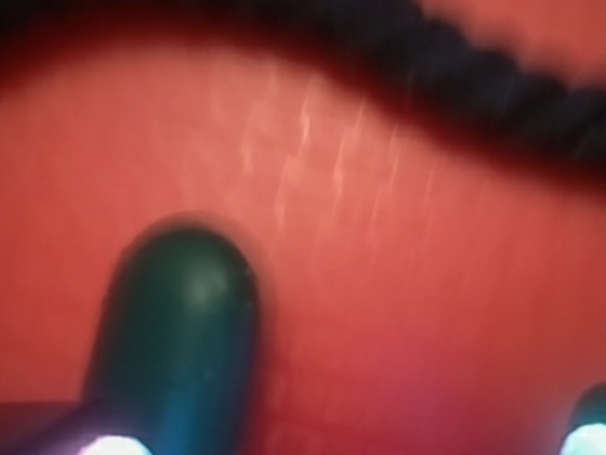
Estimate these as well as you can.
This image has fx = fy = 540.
What's the camera's distance to pixel (x=145, y=35)?
1. 10.6 centimeters
2. 22.9 centimeters
1.
What's the range from the camera to pixel (x=186, y=201)?
1. 5.7 centimeters
2. 10.1 centimeters
2.
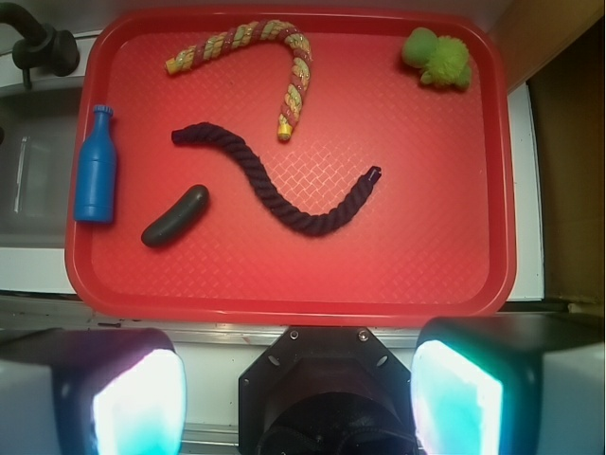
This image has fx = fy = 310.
What's the camera's distance to pixel (x=60, y=65)?
1. 20.9 centimeters
2. 14.4 centimeters
3. 30.2 centimeters
4. 10.0 centimeters
3.
What's the range from the camera to pixel (x=166, y=81)?
1. 30.9 centimeters
2. 46.0 centimeters
1.
